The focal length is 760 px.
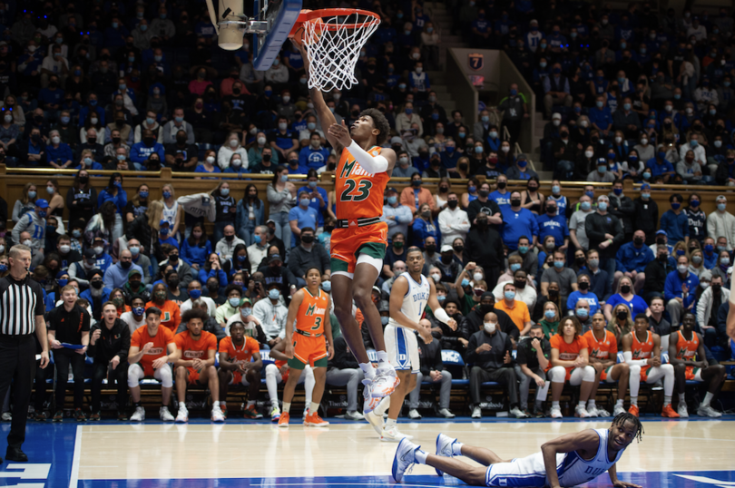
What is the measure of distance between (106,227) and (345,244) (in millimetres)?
7690

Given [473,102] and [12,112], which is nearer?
[12,112]

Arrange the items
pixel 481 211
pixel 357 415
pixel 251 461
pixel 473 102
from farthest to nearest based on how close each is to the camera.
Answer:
pixel 473 102, pixel 481 211, pixel 357 415, pixel 251 461

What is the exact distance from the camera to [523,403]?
1135 centimetres

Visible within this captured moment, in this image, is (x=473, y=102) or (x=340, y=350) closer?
(x=340, y=350)

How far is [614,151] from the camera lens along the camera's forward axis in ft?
55.4

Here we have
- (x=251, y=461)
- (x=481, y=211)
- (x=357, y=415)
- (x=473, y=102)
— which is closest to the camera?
(x=251, y=461)

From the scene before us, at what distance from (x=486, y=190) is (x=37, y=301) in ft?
28.5

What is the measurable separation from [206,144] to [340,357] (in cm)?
609

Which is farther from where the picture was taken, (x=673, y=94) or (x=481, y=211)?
(x=673, y=94)

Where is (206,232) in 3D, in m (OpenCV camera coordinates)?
(-2.98, -0.21, 14.12)

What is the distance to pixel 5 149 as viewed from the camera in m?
13.8

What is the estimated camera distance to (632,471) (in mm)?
7086

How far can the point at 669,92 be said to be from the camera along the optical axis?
19281mm

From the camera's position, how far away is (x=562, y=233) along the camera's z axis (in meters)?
14.3

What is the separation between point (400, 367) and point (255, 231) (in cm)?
504

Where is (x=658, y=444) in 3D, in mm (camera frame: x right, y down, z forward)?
(3341, 2309, 8758)

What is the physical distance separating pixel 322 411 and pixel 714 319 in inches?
274

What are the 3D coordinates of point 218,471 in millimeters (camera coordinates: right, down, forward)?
(-1314, 2001, 6711)

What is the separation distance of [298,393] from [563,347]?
4065 millimetres

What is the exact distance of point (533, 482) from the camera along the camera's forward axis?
238 inches

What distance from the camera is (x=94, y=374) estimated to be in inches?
404

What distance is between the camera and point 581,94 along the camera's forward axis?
18.9 m
